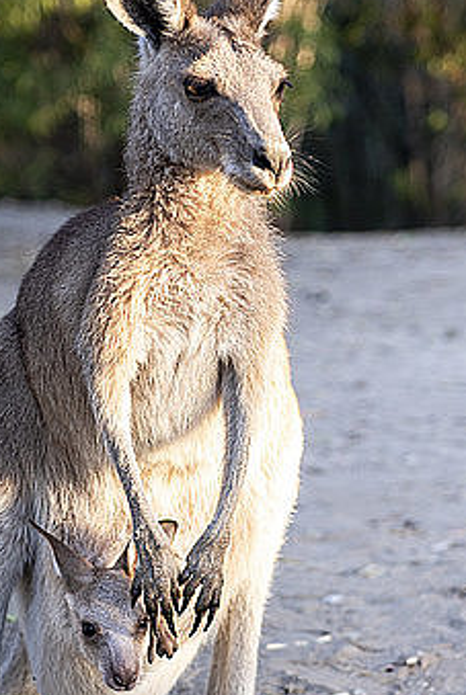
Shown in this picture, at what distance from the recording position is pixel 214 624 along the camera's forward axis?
2474mm

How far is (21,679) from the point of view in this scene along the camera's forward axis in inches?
101

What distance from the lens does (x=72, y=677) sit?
2.28 metres

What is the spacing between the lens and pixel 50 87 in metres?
10.1

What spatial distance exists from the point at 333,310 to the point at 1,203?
4.36 meters

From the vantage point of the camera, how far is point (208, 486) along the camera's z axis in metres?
2.40

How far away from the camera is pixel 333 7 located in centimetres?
1131

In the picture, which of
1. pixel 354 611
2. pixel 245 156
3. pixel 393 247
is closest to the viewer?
pixel 245 156

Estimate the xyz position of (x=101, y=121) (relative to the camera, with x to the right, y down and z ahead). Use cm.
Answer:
(-94, -161, 1029)

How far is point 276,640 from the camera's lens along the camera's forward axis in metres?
3.15

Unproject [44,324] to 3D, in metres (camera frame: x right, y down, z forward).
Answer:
(-0.31, -0.04, 2.36)

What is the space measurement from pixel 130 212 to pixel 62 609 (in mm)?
643

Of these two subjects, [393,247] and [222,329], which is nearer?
[222,329]

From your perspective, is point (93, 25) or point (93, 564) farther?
point (93, 25)

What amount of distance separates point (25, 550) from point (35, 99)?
8.14 meters

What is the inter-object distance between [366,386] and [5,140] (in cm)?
631

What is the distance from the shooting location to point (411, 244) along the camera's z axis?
355 inches

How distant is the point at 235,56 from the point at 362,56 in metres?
9.70

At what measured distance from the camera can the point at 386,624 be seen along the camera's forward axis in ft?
10.5

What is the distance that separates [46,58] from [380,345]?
16.3 feet

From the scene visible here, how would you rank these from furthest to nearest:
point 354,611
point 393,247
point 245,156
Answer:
point 393,247, point 354,611, point 245,156

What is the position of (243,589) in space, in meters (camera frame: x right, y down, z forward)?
(0.02, 0.41, 2.43)

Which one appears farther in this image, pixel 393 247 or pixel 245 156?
pixel 393 247
